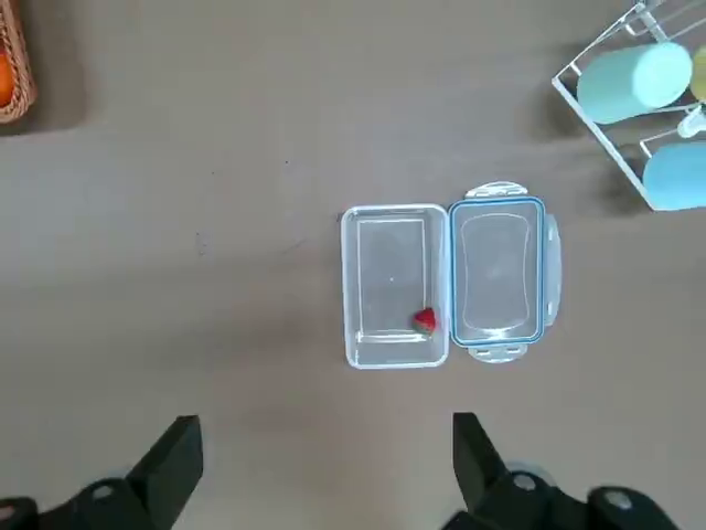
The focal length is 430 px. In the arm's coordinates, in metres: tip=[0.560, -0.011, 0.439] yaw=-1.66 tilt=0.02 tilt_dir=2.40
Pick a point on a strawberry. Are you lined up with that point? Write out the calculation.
Strawberry: pixel (425, 320)
Going straight down, the gripper lands at: (353, 264)
Offset right in the image ≈ 0.097 m
Offset up in the image ≈ -0.076 m
Image right, in the arm's axes = (cos(yaw), sin(yaw)) = (cos(-1.66), sin(-1.66)) = (-0.089, -0.996)
Image up, in the arm's axes = (-sin(yaw), cos(yaw)) = (0.996, -0.089)
Move = offset right × image right + offset up × image up = 0.097 × (-0.089, -0.996) + (-0.076) × (0.996, -0.089) = (-0.084, -0.090) m
New position = tip + move = (0.560, -0.011) + (-0.084, -0.090) = (0.476, -0.101) m
Length of the move = √((-0.084)² + (-0.090)²) = 0.123 m
Lined up (within 0.02 m)? 0.123 ≥ 0.02, so no
